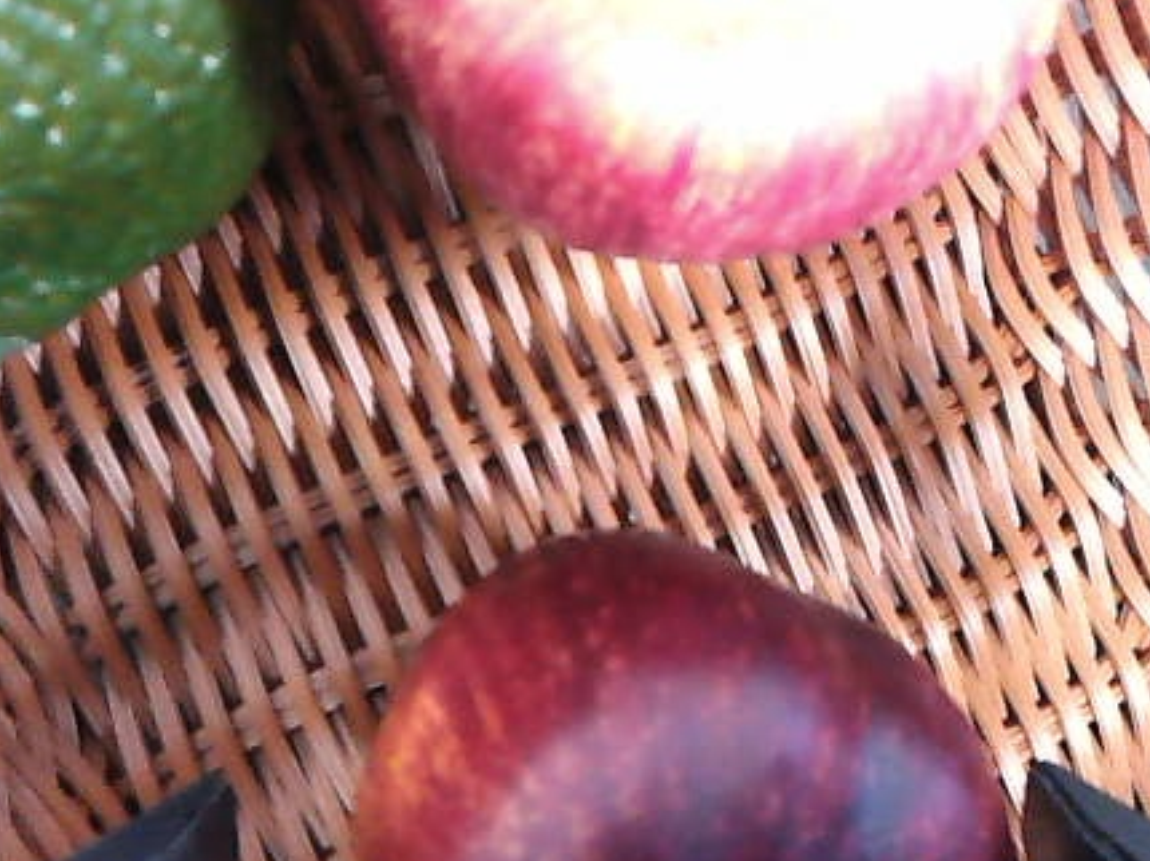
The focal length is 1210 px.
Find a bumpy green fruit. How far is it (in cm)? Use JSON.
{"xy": [1, 100], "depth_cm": 10.4}
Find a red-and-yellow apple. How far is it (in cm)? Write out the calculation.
Position in the image: (720, 44)
Endpoints: (391, 65), (1039, 65)
Apparent size = 1039 - 391 = 648 px
Actual size ~ 5.6 cm
Distance from the camera = focal length * actual size / apparent size = 1210 * 5.6 / 648 = 10.5 cm
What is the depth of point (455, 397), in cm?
15.6
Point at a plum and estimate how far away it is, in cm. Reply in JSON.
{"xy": [683, 856], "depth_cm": 9.8}
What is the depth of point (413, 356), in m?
0.15
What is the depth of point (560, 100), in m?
0.10
